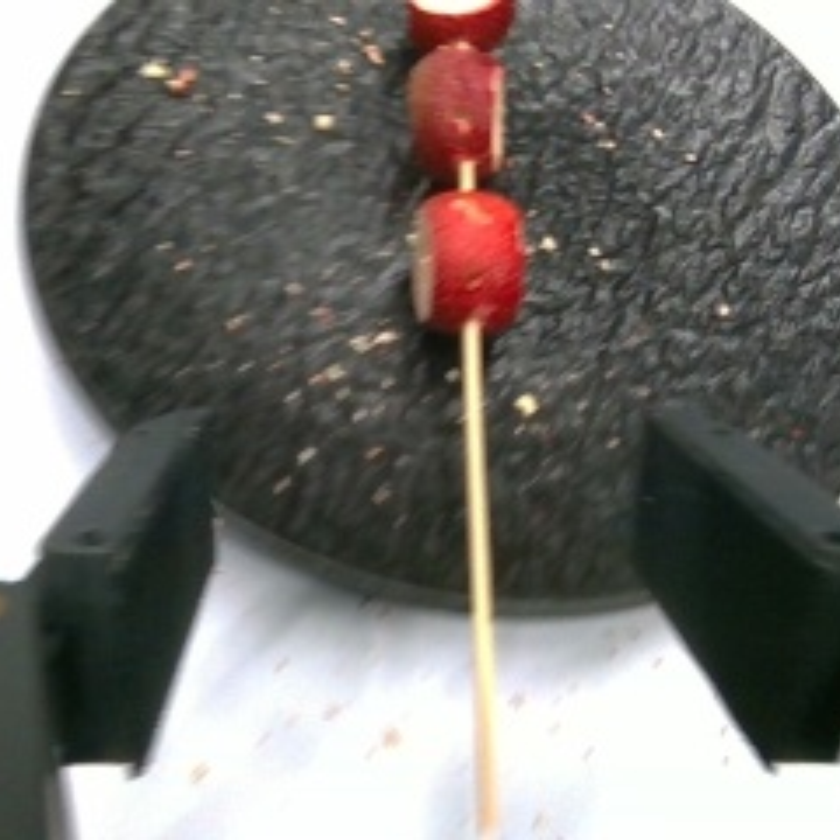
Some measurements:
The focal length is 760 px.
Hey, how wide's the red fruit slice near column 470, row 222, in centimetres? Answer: 2.2
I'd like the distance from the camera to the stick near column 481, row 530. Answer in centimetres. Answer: 14.2
